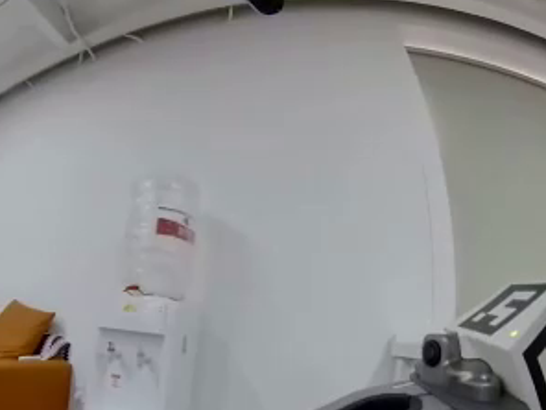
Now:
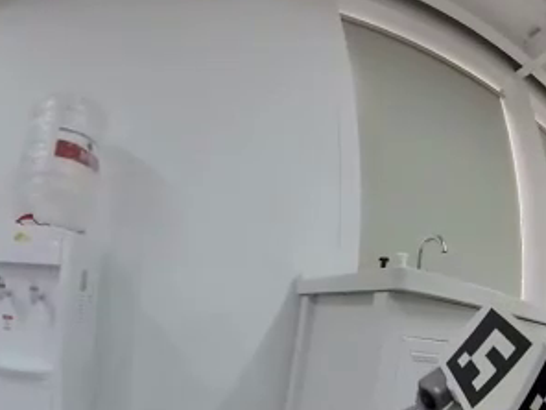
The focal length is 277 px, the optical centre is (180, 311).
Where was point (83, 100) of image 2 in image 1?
[176, 178]
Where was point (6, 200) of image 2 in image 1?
[112, 268]
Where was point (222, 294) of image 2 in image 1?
[315, 354]
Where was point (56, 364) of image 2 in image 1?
out of view
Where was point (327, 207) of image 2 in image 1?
[418, 259]
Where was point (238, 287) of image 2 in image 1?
[331, 346]
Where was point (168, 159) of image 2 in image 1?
[257, 223]
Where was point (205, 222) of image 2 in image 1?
[296, 283]
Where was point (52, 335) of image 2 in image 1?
[156, 395]
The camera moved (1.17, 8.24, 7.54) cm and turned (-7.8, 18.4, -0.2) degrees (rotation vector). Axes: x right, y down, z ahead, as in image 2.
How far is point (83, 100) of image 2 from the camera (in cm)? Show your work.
Match in image 1: (176, 178)
Lens distortion: too large to triangulate
Depth by eye ~ 77.8 cm
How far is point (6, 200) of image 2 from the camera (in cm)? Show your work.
Match in image 1: (112, 268)
Lens distortion: too large to triangulate
Depth by eye ~ 104.7 cm
